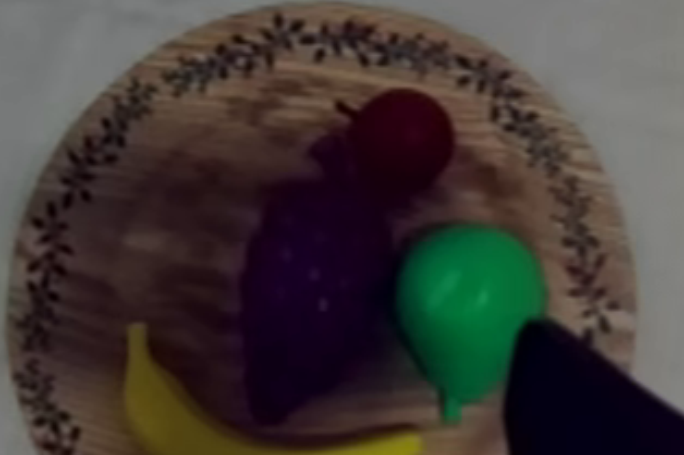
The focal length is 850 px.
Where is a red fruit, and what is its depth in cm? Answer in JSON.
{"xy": [401, 136], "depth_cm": 36.9}
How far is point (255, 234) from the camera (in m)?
0.38
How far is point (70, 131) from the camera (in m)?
0.43
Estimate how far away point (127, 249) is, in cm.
41.4
